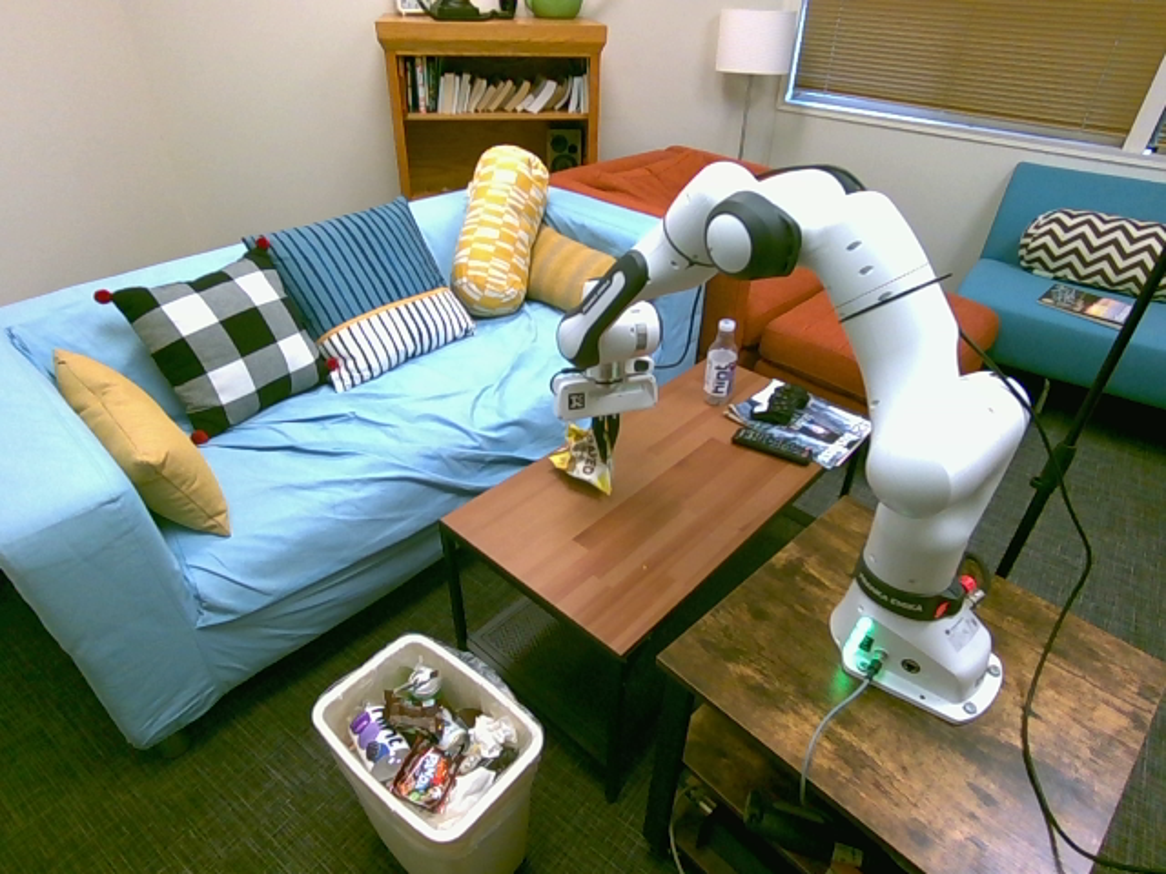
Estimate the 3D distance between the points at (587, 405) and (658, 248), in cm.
39.1
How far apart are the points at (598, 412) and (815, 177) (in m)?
0.606
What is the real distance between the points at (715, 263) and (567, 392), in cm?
40.7
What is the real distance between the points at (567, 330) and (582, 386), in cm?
17.5
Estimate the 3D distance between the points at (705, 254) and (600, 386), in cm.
40.4
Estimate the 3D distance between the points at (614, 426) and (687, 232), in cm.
48.4
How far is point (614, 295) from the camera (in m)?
1.061
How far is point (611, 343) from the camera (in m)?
1.153
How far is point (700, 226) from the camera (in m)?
0.947
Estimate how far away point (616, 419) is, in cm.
136.5
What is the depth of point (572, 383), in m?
1.301
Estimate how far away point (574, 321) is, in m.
1.142
